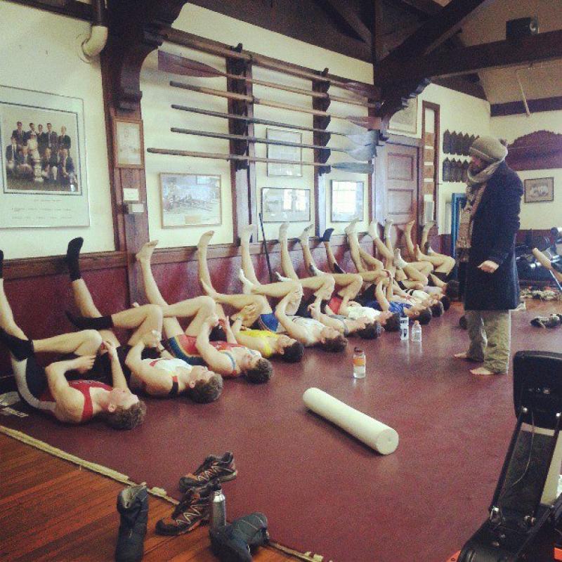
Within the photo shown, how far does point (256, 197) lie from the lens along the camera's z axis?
5895 millimetres

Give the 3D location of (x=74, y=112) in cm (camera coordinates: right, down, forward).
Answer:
(-164, -134, 428)

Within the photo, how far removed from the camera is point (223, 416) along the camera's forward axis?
340 cm

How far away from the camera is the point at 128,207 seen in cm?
462

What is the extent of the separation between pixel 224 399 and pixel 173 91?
2977mm

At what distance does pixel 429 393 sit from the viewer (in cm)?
376

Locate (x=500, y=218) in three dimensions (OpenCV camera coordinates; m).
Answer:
(1.58, -0.45, 3.89)

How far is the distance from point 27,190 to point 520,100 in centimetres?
895

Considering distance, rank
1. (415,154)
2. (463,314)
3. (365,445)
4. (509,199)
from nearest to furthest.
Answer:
(365,445) → (509,199) → (463,314) → (415,154)

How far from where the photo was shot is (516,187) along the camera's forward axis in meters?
3.90

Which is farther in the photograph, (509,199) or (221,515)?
(509,199)

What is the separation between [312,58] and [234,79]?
1.47 metres

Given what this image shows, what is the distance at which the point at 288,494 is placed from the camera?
2420 mm

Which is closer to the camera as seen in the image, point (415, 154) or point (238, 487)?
point (238, 487)

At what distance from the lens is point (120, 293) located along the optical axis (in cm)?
464

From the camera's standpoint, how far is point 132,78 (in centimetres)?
446

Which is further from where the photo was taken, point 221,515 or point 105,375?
point 105,375

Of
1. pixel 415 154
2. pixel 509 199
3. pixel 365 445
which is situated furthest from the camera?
pixel 415 154

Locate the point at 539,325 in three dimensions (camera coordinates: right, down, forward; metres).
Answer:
(2.79, 0.48, 5.84)

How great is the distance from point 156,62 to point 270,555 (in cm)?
428

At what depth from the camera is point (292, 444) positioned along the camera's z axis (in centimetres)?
297

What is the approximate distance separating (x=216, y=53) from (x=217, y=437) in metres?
3.85

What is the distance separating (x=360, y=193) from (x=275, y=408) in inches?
178
